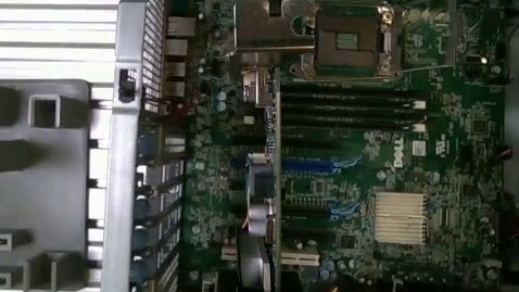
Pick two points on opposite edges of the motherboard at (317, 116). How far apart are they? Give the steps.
True size: about 28.5 cm
Opposite edges: (186, 116), (502, 117)
Size in pixels = sqrt((502 - 186)^2 + (117 - 116)^2) = 316 px
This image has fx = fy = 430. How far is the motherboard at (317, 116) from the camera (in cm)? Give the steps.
Distance = focal length * true size / size in pixels = 430 * 28.5 / 316 = 38.8 cm
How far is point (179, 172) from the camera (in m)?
0.373
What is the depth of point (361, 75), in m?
0.389
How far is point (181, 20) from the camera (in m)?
0.374
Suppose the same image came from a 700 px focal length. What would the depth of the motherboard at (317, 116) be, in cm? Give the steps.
Distance = focal length * true size / size in pixels = 700 * 28.5 / 316 = 63.1 cm
